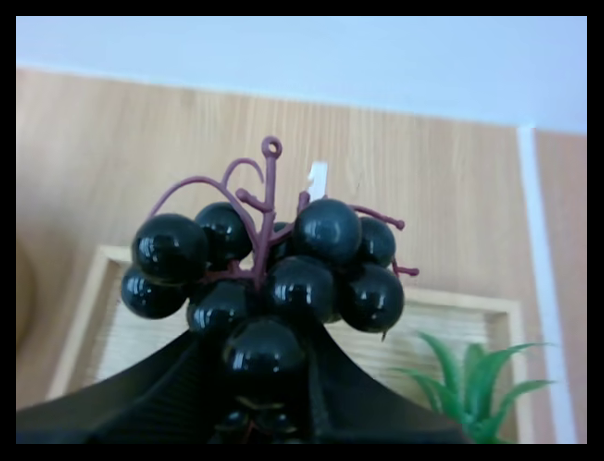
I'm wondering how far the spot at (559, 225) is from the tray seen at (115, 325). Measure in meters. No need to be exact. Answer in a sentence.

The segment joining the tray seen at (115, 325) and the spot at (559, 225) has a length of 0.31 metres.

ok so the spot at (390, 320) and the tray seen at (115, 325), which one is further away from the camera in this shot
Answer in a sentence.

Checking the spot at (390, 320) against the tray seen at (115, 325), the farther from the camera turns out to be the tray seen at (115, 325).

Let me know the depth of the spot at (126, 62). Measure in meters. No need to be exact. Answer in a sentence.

The depth of the spot at (126, 62) is 0.28 metres.

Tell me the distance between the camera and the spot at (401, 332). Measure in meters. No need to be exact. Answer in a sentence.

The camera is separated from the spot at (401, 332) by 0.22 metres.

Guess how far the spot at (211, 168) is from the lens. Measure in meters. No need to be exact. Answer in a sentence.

The range from the camera to the spot at (211, 168) is 0.27 metres.

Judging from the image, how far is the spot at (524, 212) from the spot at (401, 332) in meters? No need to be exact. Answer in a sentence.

The vector from the spot at (524, 212) to the spot at (401, 332) has a length of 0.14 metres.

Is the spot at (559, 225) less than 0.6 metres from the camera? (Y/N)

Y.

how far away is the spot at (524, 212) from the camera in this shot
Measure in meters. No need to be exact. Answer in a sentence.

The spot at (524, 212) lies at roughly 0.26 metres from the camera.

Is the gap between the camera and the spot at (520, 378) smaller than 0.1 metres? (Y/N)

N.

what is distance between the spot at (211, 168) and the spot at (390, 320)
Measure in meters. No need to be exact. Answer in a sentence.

Going straight from the spot at (211, 168) to the spot at (390, 320) covers 0.20 metres.

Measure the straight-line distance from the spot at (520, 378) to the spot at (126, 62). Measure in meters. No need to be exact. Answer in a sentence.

The 3D distance between the spot at (520, 378) and the spot at (126, 62) comes to 0.35 metres.

